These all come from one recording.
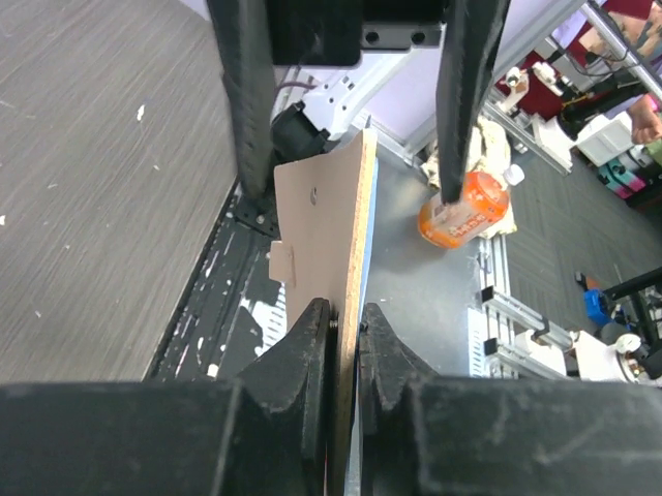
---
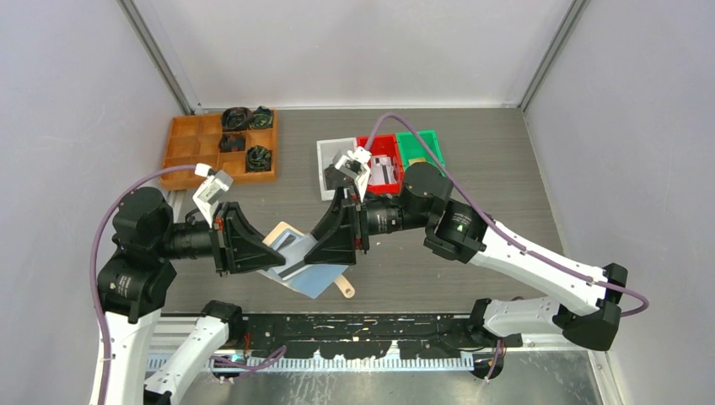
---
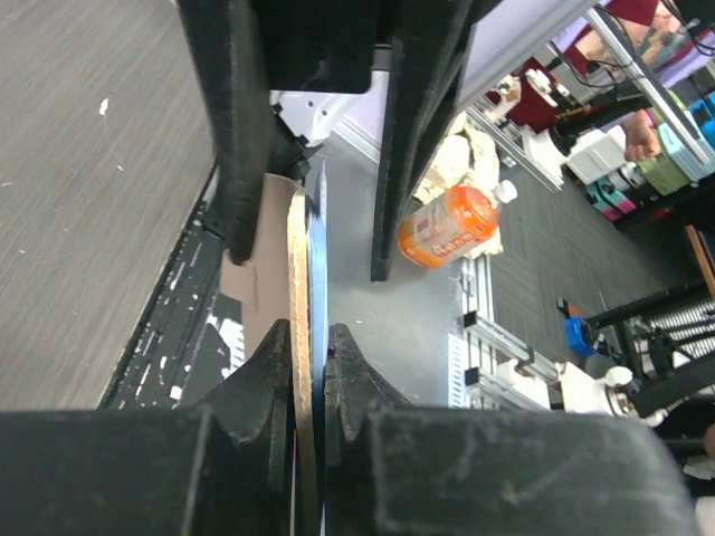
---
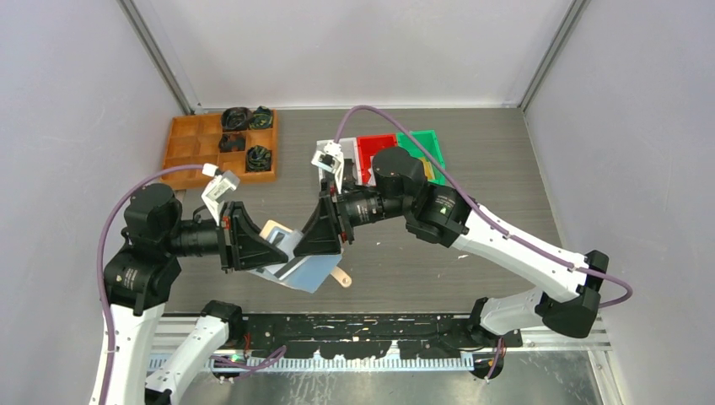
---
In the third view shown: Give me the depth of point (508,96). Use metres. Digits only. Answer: 1.346
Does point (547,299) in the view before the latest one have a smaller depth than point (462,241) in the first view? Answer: No.
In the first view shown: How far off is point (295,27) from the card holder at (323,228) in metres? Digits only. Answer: 0.085
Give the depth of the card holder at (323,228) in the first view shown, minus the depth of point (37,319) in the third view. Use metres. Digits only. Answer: -0.257
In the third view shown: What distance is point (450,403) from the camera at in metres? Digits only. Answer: 0.763
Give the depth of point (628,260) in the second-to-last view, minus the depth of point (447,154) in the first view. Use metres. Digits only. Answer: 4.582
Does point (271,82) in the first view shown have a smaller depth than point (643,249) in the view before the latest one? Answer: Yes.
